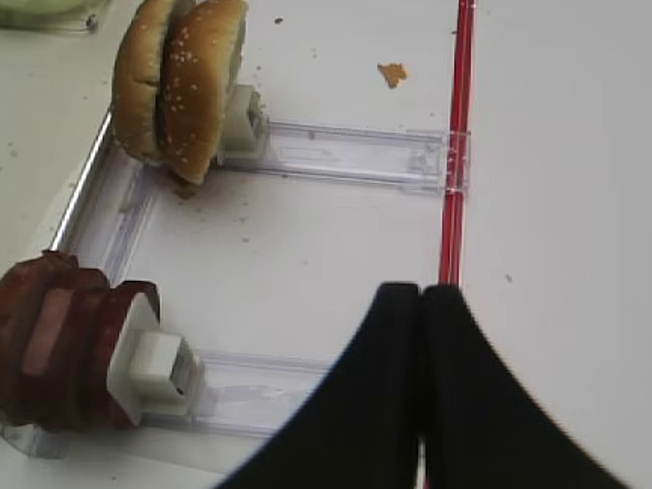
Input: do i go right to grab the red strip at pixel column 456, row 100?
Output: Yep
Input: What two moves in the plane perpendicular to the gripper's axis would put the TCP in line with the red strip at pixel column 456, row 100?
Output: To center the red strip at pixel column 456, row 100 on the tool axis, the gripper moves 0.022 metres to the right and 0.066 metres down.
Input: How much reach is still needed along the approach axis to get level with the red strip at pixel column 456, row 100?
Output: The red strip at pixel column 456, row 100: 0.316 metres.
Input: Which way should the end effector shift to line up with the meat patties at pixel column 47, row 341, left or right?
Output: It's left for the meat patties at pixel column 47, row 341.
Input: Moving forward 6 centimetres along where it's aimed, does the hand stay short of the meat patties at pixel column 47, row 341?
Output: Yep
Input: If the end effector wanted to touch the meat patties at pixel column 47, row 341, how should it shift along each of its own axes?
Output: Go 0.139 metres to the left, 0.099 metres down and 0.132 metres forward.
